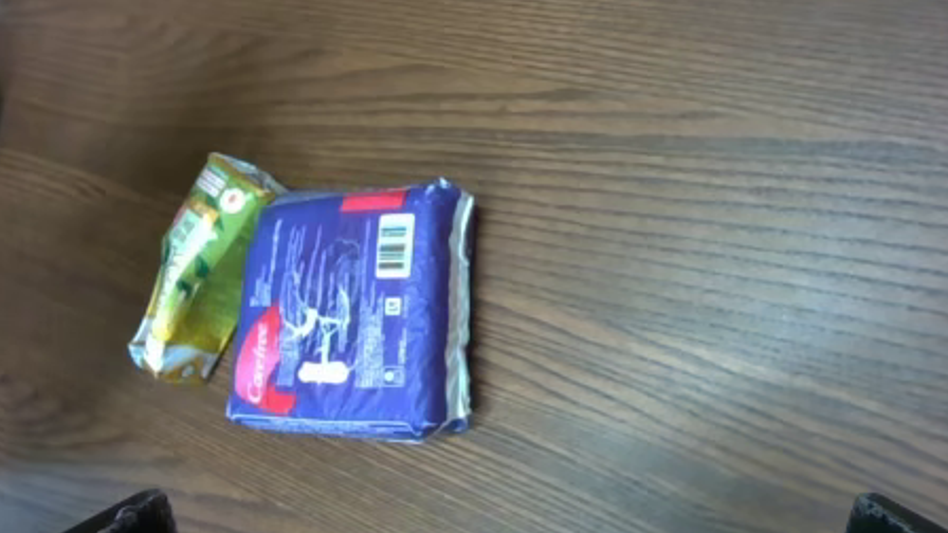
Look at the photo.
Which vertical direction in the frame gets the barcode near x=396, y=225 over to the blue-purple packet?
Down.
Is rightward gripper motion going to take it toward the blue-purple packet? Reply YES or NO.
NO.
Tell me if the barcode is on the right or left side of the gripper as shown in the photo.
Left.
